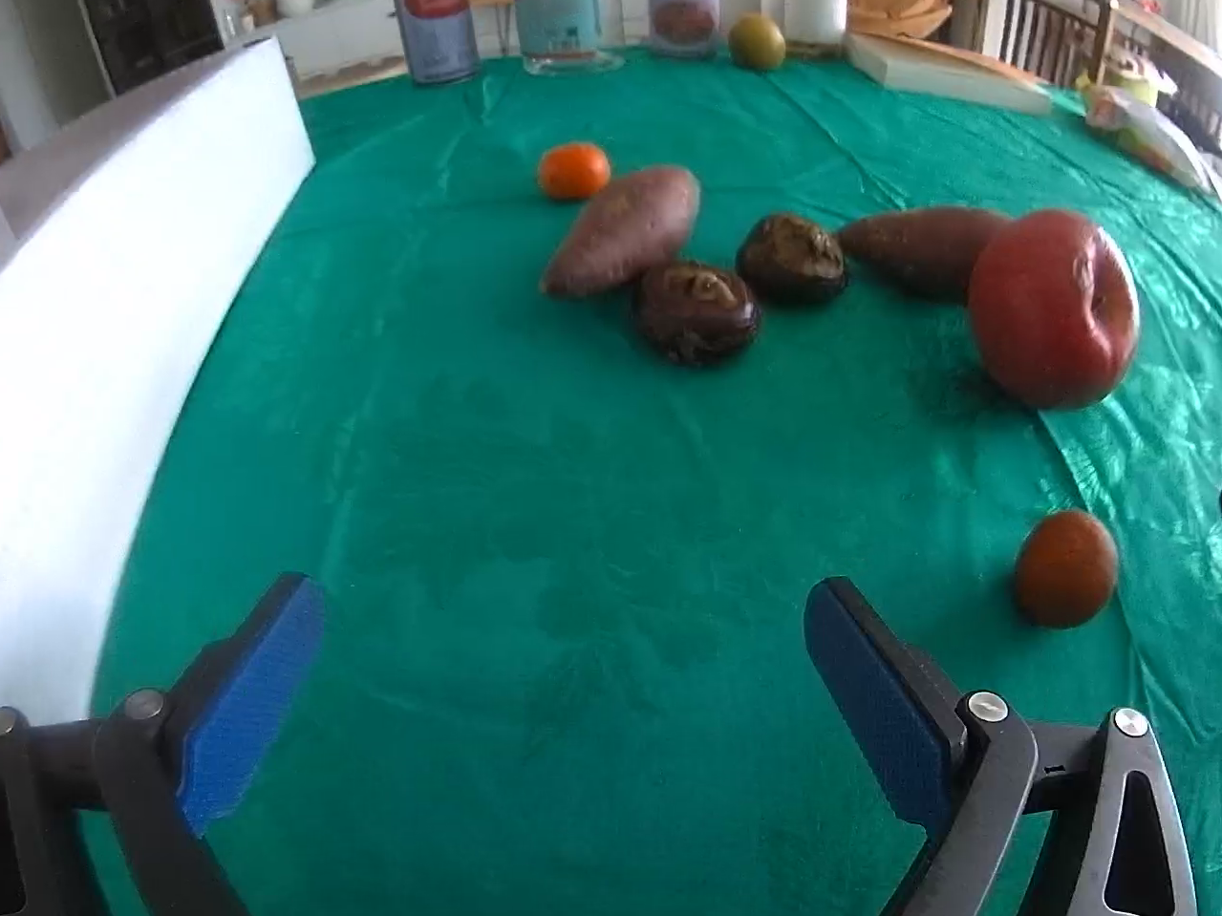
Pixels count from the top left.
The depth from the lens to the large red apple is 12.8 cm.
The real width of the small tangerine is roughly 3.5 cm.
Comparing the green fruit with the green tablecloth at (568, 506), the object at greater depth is the green fruit.
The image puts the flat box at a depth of 37.4 cm.
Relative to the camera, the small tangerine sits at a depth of 25.7 cm.
